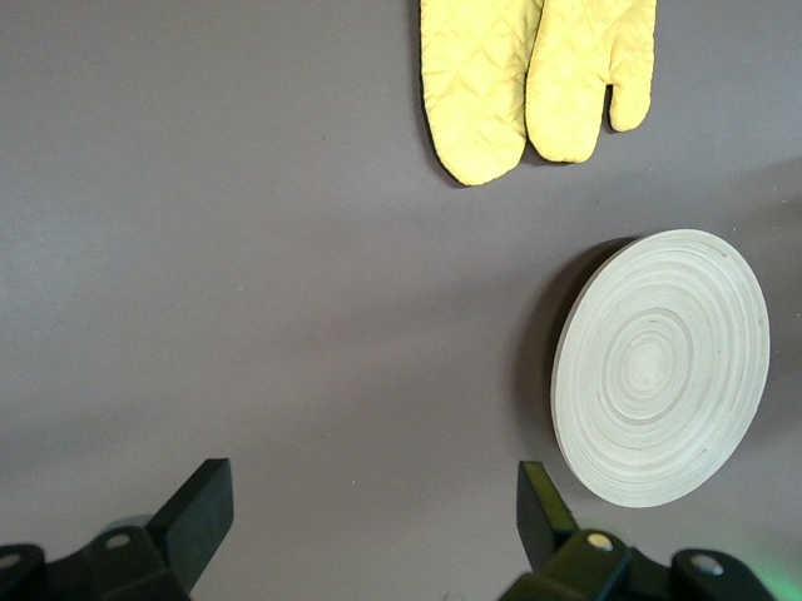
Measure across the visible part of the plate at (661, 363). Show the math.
Actual size ≈ 29.7 cm
Opposite edges: (623, 505), (698, 230)
Size in pixels = √((698 − 623)² + (505 − 230)²) = 285 px
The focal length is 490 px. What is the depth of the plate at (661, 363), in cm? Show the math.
Distance = focal length × actual size ÷ size in pixels = 490 × 29.7 ÷ 285 = 51.1 cm
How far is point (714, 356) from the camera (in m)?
0.556
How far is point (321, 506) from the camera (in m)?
0.438
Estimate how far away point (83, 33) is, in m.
0.332
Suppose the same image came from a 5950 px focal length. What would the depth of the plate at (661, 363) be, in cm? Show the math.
Distance = focal length × actual size ÷ size in pixels = 5950 × 29.7 ÷ 285 = 620.1 cm
